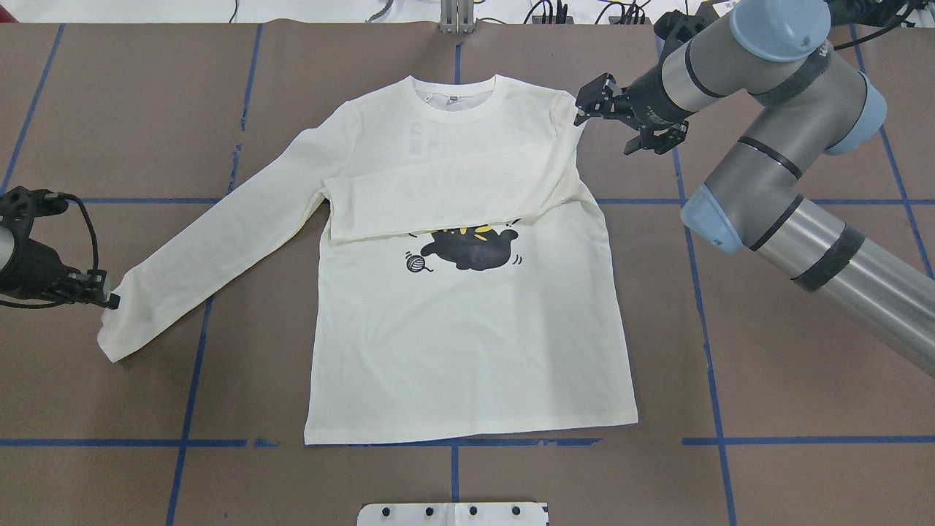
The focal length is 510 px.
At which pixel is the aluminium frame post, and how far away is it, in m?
(456, 16), 0.992 m
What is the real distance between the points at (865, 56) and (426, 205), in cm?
93.6
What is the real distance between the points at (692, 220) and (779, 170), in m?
0.095
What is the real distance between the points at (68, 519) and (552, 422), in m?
0.694
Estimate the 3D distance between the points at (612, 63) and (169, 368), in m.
0.964
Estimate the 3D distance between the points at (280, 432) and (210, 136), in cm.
55.1
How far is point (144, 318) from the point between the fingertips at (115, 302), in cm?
5.6
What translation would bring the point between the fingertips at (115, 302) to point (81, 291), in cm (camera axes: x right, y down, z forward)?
0.0, -2.1, -6.6
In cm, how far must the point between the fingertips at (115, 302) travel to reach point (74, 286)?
9.9
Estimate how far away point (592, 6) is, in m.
1.203
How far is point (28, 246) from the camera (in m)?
0.618
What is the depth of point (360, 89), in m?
0.982
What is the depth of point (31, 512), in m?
0.710
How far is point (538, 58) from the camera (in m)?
1.023
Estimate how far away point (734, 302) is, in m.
0.835
